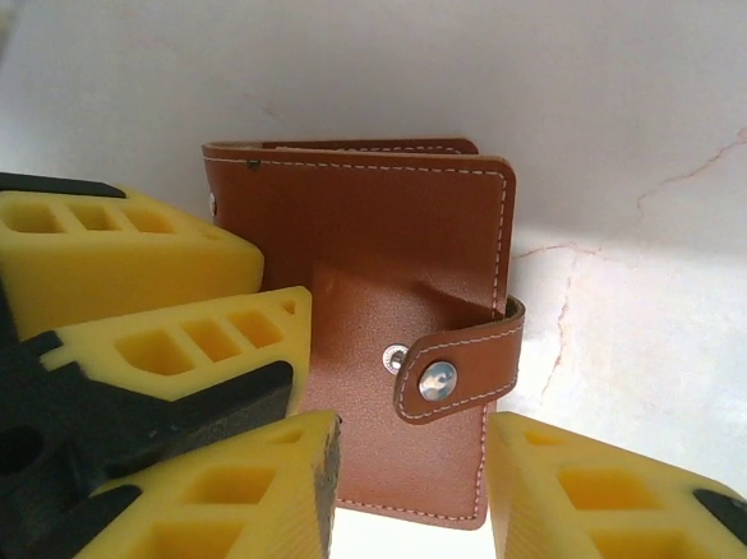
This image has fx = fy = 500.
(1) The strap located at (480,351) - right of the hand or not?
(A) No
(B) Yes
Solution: B
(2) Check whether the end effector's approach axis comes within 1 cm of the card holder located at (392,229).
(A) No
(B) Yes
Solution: A
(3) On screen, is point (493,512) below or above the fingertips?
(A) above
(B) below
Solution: B
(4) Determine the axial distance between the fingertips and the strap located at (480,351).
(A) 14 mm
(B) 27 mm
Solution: B
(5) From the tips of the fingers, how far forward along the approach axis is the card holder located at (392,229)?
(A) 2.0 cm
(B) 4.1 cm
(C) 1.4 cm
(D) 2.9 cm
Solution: B
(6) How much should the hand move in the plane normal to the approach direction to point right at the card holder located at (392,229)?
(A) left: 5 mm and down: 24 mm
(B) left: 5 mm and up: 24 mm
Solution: B
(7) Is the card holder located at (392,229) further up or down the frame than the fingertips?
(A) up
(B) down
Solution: A
